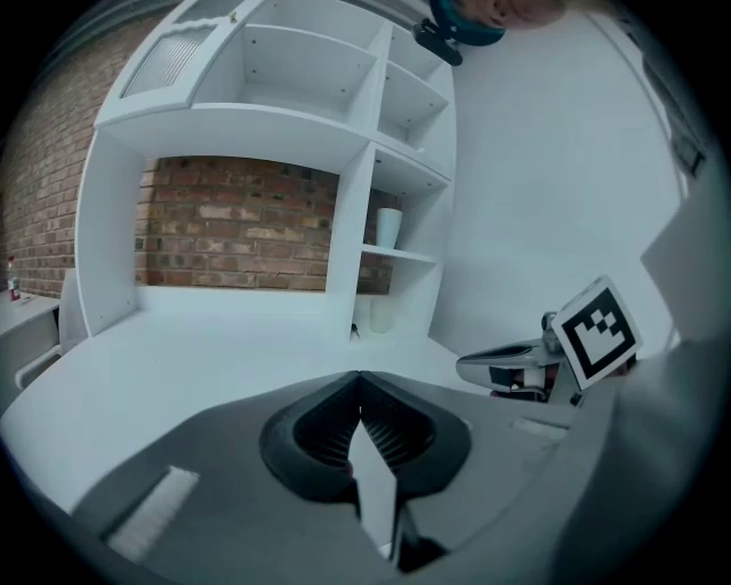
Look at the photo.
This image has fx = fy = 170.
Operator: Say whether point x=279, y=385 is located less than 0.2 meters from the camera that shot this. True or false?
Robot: False
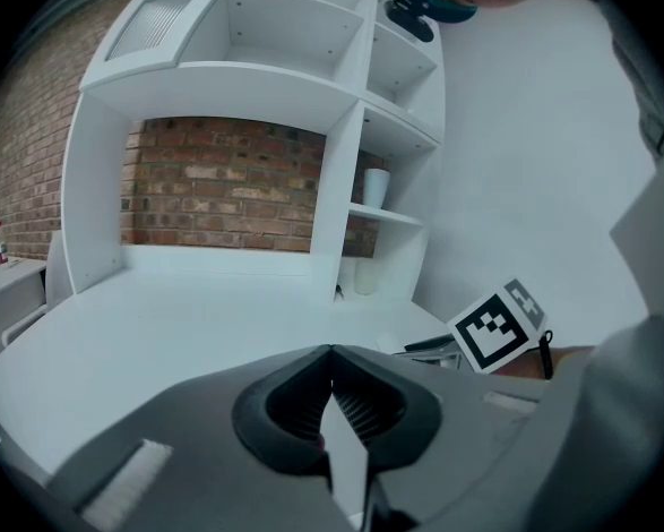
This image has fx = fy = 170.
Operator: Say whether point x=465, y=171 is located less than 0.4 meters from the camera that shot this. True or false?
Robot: False
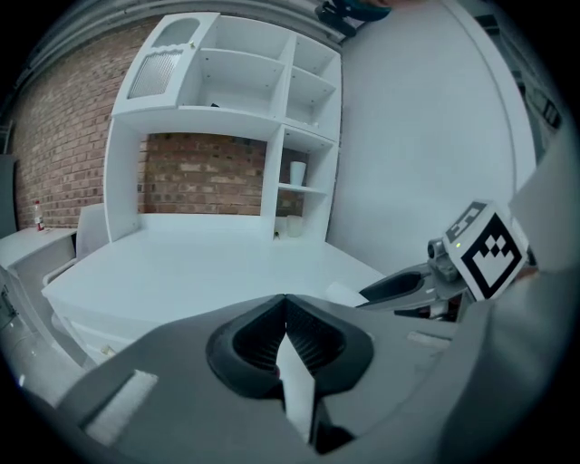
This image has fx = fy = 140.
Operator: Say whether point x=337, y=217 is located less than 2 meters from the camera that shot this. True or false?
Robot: True
